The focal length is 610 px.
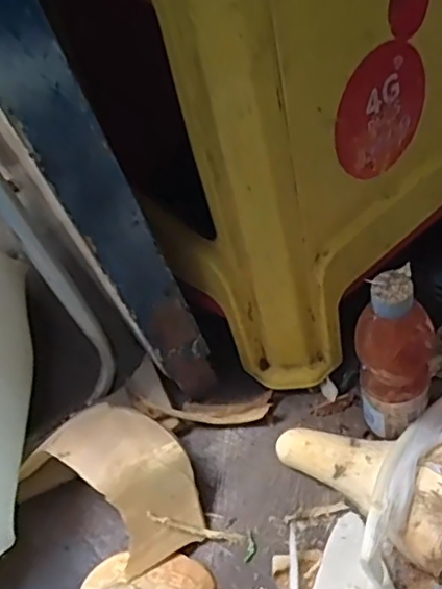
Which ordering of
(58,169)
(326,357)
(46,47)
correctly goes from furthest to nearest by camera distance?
(326,357)
(58,169)
(46,47)

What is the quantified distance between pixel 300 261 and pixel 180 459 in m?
0.225

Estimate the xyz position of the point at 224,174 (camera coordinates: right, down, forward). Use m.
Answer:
(0.007, -0.095, 0.504)

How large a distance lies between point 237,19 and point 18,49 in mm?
137

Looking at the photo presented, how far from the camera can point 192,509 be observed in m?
0.594

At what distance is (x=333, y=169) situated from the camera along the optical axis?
1.733ft

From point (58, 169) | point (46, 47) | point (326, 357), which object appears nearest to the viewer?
point (46, 47)

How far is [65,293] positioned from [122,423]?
14.1 centimetres

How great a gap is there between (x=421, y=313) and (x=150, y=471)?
29.3 cm

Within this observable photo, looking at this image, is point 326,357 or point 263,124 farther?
point 326,357

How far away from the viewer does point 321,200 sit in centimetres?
53.6

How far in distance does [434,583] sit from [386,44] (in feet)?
1.532

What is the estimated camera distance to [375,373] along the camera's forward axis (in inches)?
19.75

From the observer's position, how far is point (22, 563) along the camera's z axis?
621 mm

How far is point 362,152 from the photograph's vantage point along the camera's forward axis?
21.30 inches

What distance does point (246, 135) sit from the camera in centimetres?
47.5

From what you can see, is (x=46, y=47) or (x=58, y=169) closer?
(x=46, y=47)

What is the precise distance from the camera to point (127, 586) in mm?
558

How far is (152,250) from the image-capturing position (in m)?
0.544

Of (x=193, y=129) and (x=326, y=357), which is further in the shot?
(x=326, y=357)

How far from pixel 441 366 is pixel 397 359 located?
0.178 m

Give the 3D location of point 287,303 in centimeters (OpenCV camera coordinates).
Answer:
(6.9, 1.1, 60.1)

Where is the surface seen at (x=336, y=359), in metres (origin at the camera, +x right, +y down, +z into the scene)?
(0.129, 0.072, 0.654)
